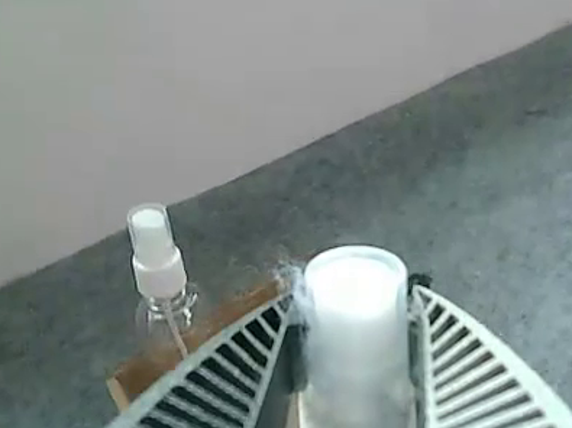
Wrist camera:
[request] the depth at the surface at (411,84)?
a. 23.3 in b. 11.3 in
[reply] a
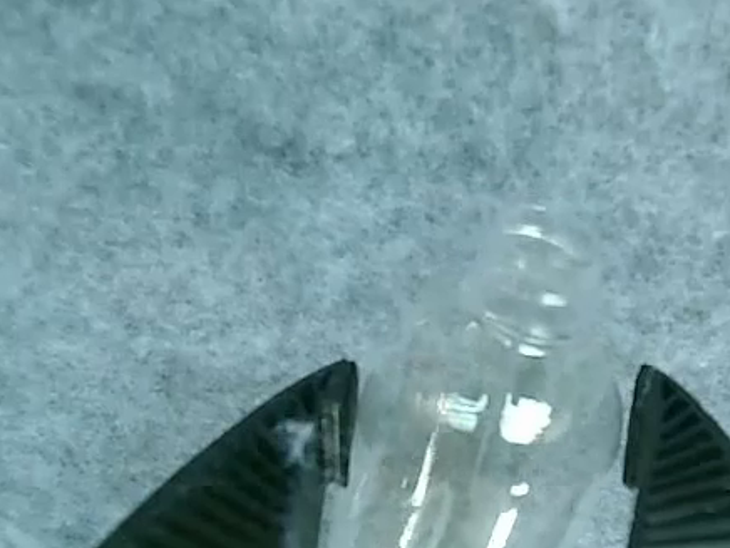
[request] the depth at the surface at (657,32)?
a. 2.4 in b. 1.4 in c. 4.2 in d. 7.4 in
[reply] c
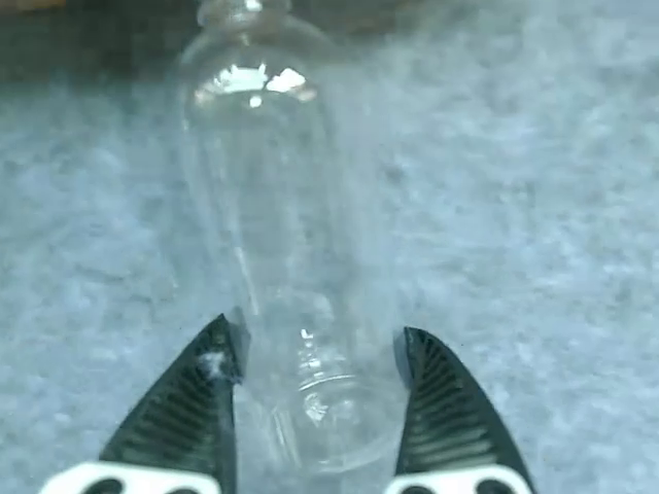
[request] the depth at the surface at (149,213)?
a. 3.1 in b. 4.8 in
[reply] b
